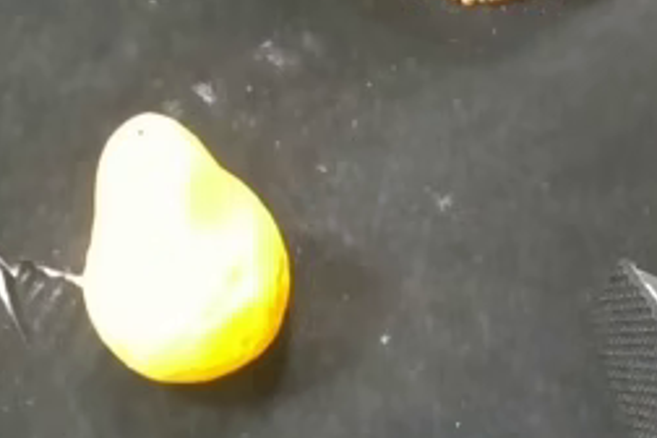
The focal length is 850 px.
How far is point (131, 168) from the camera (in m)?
0.252
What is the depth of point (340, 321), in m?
0.297
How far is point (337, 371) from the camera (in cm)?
28.8
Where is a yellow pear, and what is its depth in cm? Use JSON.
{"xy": [189, 262], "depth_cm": 25.8}
